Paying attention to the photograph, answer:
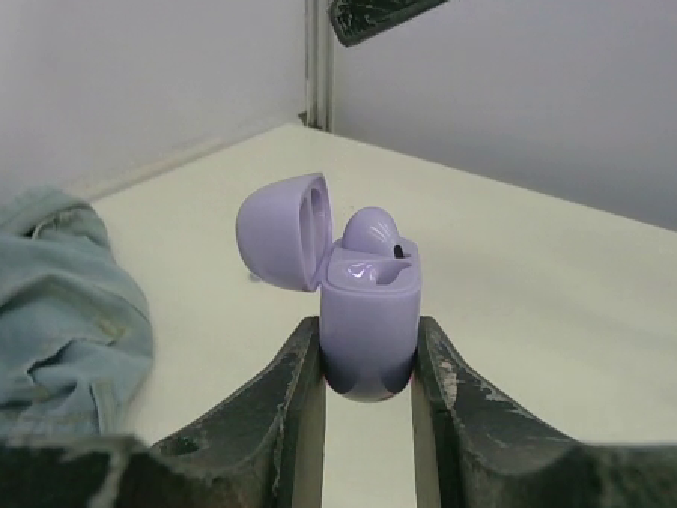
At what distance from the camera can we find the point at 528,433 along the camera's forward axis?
3.05 inches

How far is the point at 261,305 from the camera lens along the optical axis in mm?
532

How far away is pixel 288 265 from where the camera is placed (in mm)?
114

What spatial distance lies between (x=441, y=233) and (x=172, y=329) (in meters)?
0.30

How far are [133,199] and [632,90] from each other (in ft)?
2.02

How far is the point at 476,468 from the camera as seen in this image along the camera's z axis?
0.197 ft

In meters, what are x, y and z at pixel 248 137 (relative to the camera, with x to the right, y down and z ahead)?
(-0.132, -0.173, 0.881)

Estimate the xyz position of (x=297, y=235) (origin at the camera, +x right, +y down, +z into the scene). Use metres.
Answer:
(-0.008, -0.004, 0.113)

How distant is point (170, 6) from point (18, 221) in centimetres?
32.8

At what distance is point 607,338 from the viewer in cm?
49.8

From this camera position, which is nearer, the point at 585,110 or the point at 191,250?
the point at 191,250

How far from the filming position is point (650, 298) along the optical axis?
55.0 centimetres

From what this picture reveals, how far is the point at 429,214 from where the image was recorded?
68.6cm

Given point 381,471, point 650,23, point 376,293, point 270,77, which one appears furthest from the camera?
point 270,77

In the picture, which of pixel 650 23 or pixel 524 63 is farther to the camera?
pixel 524 63

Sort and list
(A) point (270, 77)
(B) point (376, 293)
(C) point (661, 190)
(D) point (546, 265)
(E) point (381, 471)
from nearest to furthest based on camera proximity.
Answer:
(B) point (376, 293) < (E) point (381, 471) < (D) point (546, 265) < (C) point (661, 190) < (A) point (270, 77)

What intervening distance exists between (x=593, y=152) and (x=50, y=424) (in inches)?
26.92

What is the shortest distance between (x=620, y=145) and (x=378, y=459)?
1.809 ft

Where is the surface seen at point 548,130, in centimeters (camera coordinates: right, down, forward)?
(28.4, -16.8, 77.6)

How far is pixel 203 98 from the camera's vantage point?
793 millimetres

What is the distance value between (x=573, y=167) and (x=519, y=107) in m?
0.11

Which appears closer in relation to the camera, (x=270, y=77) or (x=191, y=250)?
(x=191, y=250)

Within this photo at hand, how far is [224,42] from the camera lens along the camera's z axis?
790 millimetres
